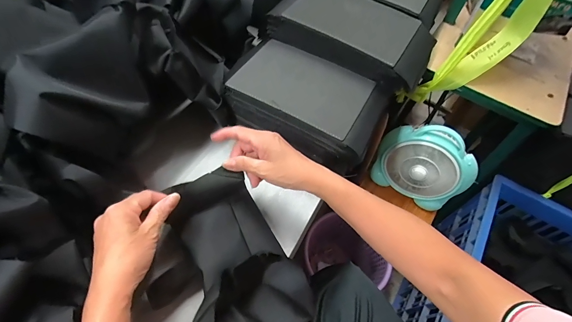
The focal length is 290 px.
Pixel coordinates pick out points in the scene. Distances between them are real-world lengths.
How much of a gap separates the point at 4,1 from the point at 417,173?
2.719 feet

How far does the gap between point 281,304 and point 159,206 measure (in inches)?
8.51

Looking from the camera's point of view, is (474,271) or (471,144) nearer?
(474,271)

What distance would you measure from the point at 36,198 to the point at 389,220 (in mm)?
381

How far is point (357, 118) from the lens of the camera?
0.467 meters

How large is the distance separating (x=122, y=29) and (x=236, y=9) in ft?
0.762

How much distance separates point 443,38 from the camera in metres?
0.762

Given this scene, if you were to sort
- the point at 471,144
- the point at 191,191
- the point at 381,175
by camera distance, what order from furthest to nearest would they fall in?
1. the point at 471,144
2. the point at 381,175
3. the point at 191,191

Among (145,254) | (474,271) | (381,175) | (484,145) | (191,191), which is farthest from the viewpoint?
(484,145)

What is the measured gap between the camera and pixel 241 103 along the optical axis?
1.647ft

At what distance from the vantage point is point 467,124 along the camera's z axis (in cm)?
144.5

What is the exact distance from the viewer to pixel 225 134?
1.319 ft

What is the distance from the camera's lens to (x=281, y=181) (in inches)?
14.82

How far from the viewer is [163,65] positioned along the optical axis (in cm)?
39.2

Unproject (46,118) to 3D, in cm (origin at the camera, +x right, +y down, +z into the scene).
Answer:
(-25.0, -4.4, 29.8)

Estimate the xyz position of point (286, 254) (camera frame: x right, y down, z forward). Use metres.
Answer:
(0.001, 0.142, 0.431)

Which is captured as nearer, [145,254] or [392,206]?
[145,254]

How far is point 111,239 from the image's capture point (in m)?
0.293

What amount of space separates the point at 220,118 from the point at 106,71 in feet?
0.668

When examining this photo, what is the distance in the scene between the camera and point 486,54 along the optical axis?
62.9cm

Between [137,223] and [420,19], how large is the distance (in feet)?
1.868

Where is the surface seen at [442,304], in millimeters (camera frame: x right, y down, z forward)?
(188, 171, 342)
